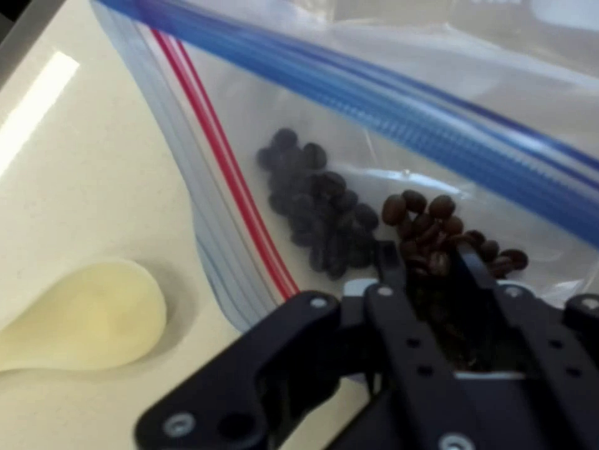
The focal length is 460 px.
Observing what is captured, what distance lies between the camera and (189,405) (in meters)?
0.09

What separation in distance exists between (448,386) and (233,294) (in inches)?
4.19

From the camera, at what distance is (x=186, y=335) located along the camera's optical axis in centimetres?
17.4

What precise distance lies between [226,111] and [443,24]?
91 millimetres

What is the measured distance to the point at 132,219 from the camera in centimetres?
17.3

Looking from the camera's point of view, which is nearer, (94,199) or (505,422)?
(505,422)

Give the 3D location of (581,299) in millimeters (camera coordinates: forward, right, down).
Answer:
(117, 76, 20)

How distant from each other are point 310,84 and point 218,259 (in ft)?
0.24

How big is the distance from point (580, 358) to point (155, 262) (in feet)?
0.46

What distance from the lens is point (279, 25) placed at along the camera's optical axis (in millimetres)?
173

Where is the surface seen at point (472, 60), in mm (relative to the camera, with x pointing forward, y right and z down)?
(177, 69, -65)

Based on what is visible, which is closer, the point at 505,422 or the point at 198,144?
the point at 505,422

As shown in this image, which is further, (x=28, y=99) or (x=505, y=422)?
(x=28, y=99)

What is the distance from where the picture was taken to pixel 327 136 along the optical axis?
17.3 centimetres

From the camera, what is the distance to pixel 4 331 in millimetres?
163

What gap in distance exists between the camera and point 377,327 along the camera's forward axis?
0.10 meters

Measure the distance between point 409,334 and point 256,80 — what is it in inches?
4.52

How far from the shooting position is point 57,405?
0.565 feet

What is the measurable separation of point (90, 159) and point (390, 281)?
117 mm

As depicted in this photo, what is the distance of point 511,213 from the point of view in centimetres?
18.1

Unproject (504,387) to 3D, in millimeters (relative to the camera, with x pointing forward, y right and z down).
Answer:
(90, 42, 33)
